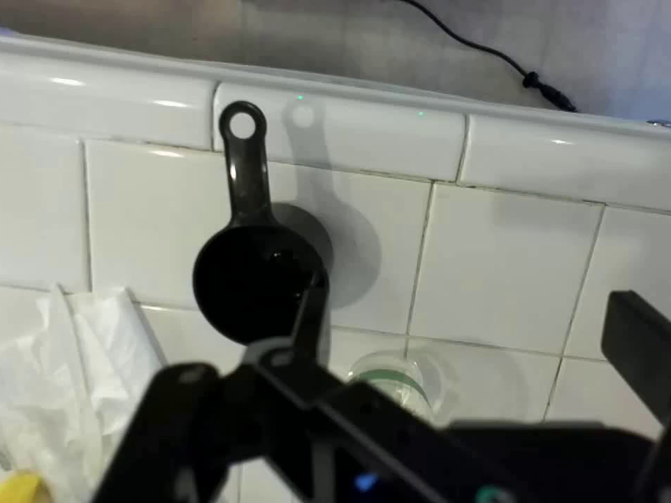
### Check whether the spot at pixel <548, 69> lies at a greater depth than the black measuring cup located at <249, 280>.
Yes

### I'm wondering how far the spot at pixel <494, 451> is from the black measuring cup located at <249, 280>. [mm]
261

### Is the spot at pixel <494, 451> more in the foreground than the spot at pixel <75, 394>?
Yes

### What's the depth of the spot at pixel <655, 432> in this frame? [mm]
369

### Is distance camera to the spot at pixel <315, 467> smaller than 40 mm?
No

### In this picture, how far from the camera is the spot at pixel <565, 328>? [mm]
348

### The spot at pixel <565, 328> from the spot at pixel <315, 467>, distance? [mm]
299

